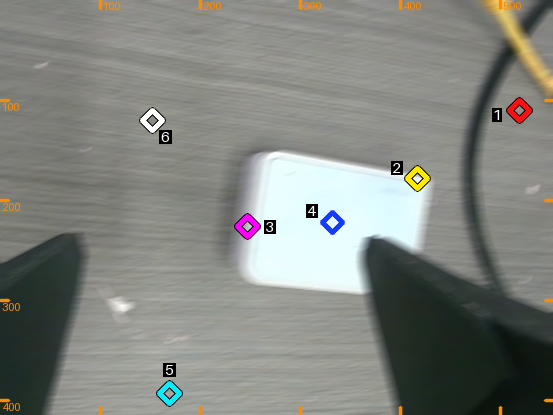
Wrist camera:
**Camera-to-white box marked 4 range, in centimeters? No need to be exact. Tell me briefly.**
About 26 cm from the camera.

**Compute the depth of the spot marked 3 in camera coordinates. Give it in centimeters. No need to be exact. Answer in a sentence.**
I'd estimate 25 cm.

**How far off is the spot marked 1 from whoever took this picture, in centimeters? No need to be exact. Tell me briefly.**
33 cm, roughly.

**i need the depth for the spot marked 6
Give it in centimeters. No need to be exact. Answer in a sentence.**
The spot marked 6 sits about 24 cm away.

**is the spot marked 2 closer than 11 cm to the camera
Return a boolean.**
false

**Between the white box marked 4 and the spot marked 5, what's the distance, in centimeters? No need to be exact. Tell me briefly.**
Somewhere around 13 cm.

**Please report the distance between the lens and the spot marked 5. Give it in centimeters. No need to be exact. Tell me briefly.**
Looks like 26 cm.

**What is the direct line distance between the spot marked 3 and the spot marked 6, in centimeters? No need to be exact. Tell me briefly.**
Roughly 7 cm in a straight line.

